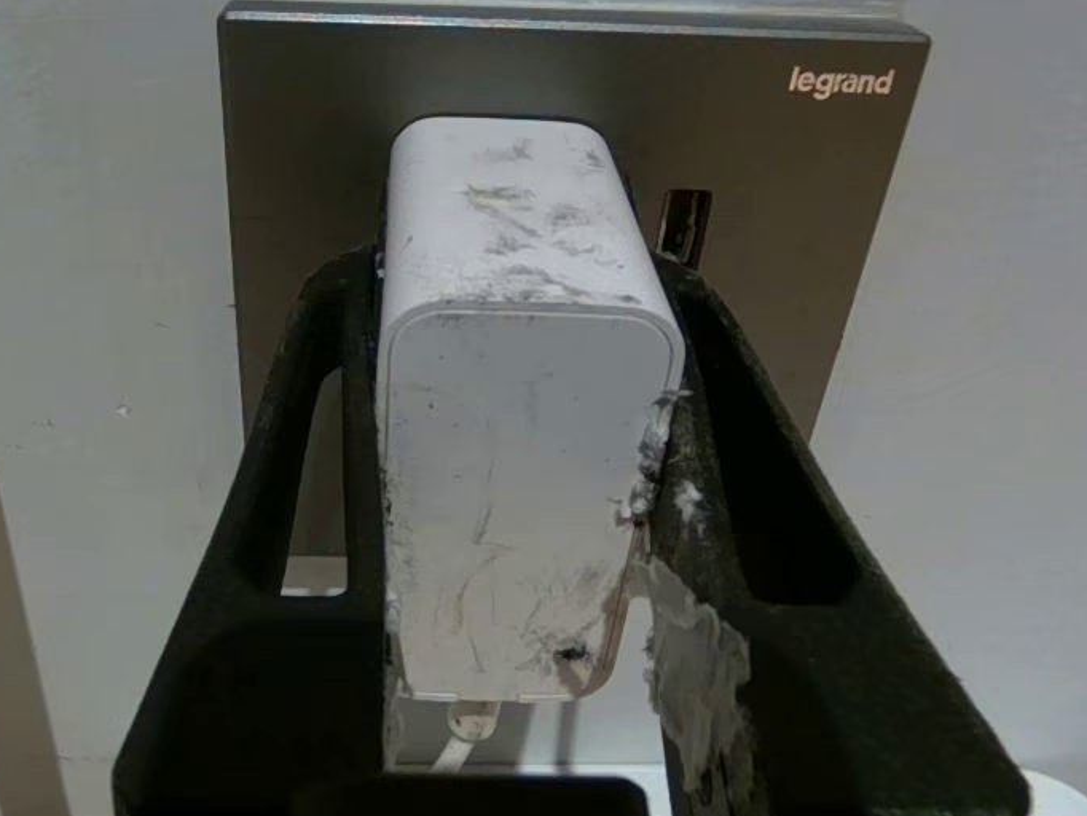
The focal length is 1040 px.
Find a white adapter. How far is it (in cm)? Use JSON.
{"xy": [529, 338], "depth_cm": 9.7}
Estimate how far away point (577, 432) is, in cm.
10.2
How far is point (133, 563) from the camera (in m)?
0.176
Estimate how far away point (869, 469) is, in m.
0.167
